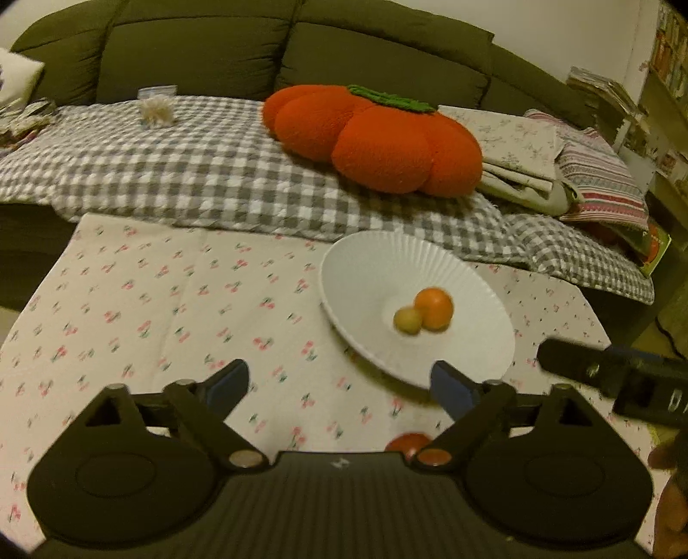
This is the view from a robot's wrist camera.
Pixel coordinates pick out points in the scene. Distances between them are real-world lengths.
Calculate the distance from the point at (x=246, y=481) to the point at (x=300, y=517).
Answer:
approximately 1.4cm
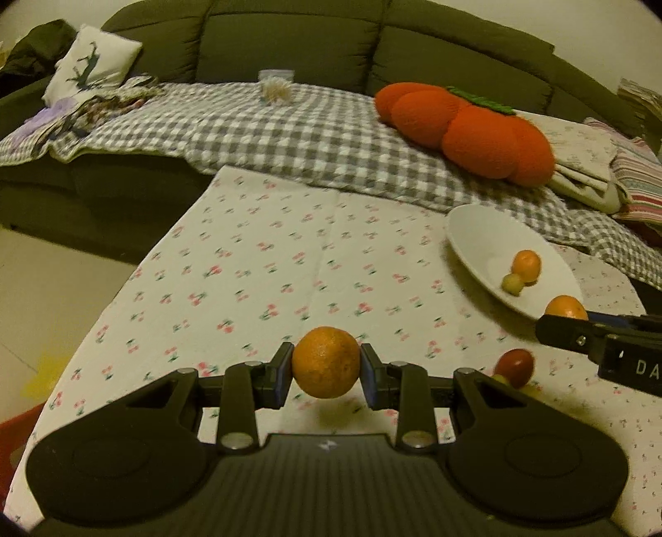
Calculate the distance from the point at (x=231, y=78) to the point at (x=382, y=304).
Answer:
approximately 92.1cm
